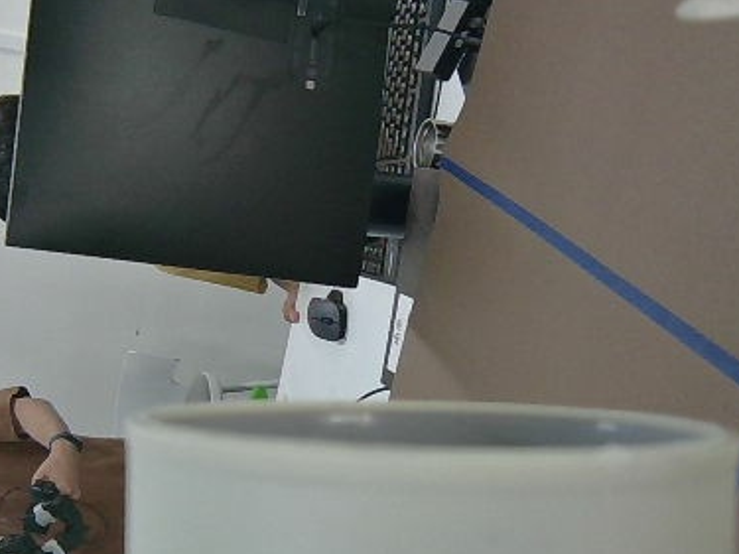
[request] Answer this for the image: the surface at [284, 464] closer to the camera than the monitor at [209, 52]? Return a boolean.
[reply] true
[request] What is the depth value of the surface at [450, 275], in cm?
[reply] 74.5cm
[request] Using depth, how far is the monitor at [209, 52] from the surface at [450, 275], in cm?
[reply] 28.6cm
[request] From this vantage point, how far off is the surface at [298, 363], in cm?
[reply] 149.6cm
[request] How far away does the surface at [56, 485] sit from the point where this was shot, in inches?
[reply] 72.7in
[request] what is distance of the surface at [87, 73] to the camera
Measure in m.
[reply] 0.756m
